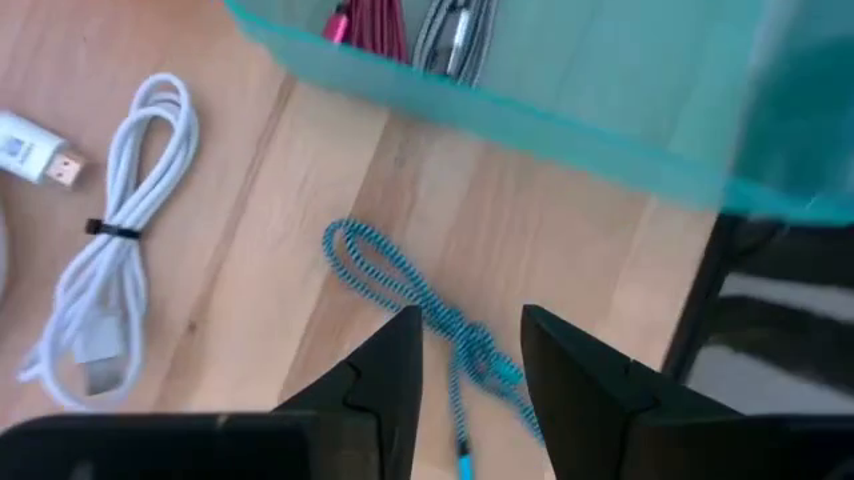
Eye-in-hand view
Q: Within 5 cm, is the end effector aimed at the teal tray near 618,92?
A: no
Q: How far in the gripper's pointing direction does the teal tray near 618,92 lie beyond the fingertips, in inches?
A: 5.2 in
